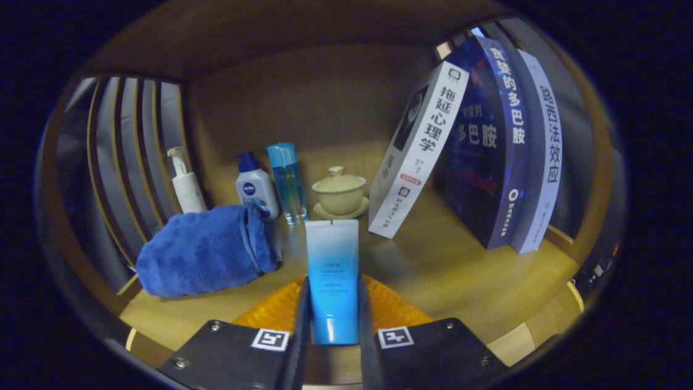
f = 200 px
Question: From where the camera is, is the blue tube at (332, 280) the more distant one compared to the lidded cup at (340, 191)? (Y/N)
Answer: N

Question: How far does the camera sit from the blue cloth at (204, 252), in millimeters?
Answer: It's 154 millimetres away.

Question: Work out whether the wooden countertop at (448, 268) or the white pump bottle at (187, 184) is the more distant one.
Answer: the white pump bottle

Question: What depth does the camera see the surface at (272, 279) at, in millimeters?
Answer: Estimated at 194 millimetres.

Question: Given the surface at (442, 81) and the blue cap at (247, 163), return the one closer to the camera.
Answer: That's the surface at (442, 81).

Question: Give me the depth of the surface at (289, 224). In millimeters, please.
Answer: It's roughly 330 millimetres from the lens.

